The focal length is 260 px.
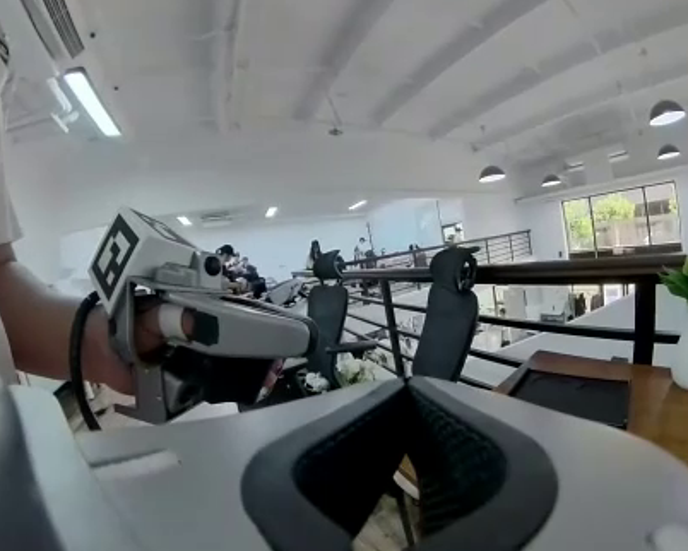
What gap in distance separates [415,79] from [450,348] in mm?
4182

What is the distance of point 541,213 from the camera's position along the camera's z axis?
17.270 feet

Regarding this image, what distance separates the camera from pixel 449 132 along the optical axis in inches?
176.78

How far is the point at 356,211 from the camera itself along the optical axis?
5.643 metres

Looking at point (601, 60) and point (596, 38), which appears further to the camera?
point (601, 60)

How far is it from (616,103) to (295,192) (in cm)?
641.6

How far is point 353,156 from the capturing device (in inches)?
180.61

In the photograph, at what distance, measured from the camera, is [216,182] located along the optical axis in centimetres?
403.2

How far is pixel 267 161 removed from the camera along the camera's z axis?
419.7cm

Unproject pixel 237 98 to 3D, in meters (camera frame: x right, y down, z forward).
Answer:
(-1.527, -2.269, 3.015)

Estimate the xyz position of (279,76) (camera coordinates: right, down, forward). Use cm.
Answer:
(-100.0, -263.2, 300.6)

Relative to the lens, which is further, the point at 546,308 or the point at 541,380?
the point at 546,308

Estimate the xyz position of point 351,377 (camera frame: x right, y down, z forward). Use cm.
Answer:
(2.2, 44.3, 111.2)

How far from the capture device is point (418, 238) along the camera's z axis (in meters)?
5.819

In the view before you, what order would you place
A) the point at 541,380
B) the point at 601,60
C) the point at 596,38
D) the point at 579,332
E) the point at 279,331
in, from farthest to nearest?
the point at 601,60 → the point at 596,38 → the point at 579,332 → the point at 541,380 → the point at 279,331

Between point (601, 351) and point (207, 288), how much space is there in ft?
8.426

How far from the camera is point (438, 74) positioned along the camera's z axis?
290.9cm

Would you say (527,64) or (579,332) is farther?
(527,64)

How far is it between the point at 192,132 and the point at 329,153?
2.315 m

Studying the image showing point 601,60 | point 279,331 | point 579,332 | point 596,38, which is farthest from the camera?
point 601,60

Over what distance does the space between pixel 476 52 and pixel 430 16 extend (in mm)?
981

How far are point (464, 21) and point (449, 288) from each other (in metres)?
3.432

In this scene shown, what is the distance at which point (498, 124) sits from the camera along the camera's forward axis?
426.4 centimetres
